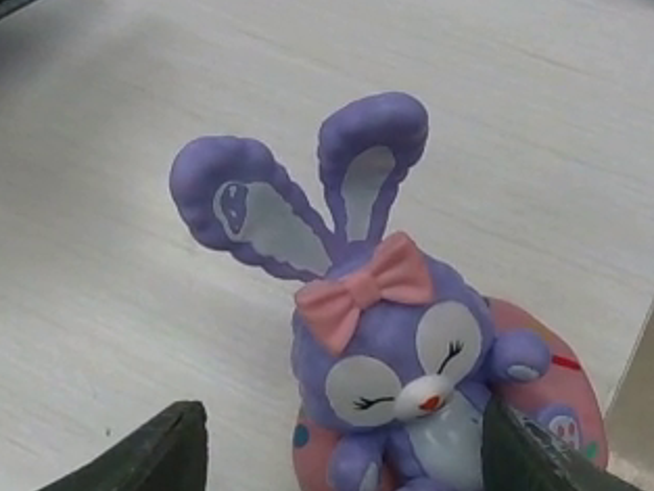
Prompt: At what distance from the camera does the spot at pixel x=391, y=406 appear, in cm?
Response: 12.5 cm

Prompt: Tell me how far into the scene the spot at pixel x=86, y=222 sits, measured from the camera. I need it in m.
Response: 0.205 m

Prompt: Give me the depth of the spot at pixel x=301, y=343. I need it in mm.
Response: 128 mm

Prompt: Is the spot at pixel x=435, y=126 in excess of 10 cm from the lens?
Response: yes

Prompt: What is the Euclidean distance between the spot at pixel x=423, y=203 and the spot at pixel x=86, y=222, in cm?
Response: 8.3 cm

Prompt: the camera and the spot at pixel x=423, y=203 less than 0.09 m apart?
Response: no

